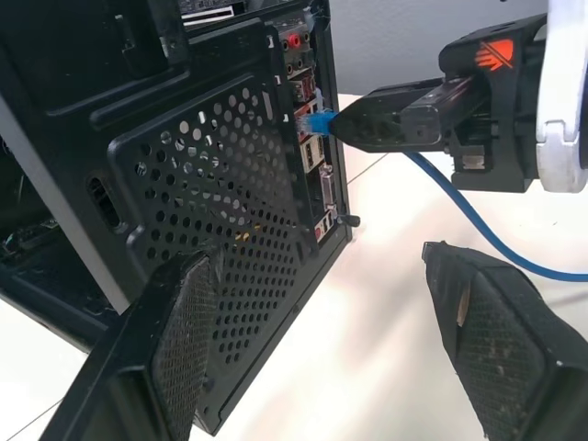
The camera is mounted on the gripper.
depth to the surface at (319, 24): 22 cm.
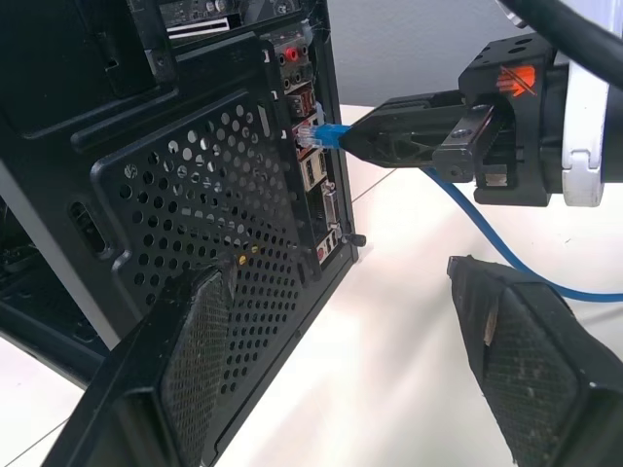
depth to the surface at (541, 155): 14 cm.
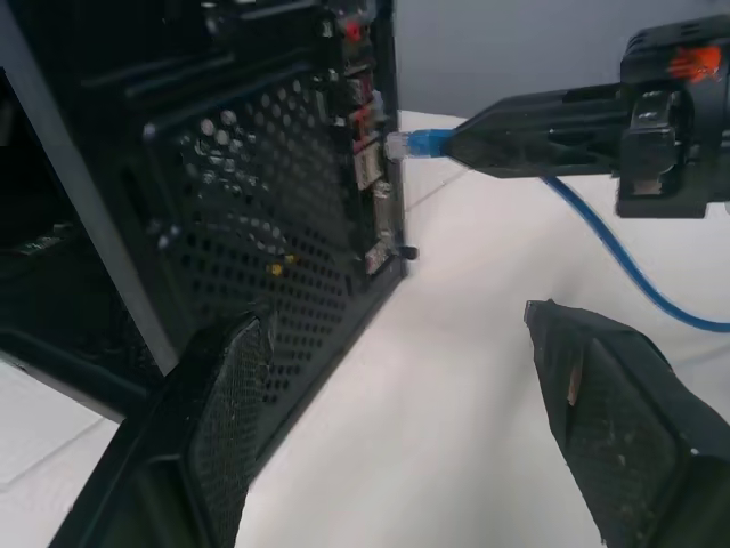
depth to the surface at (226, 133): 16 cm.
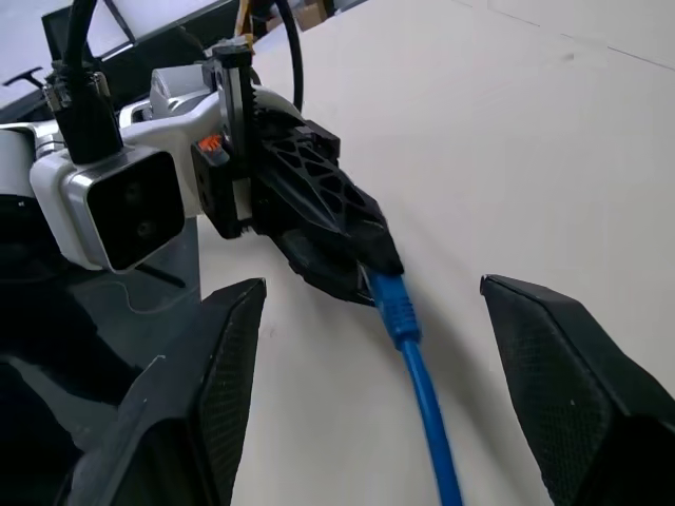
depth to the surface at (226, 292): 9 cm.
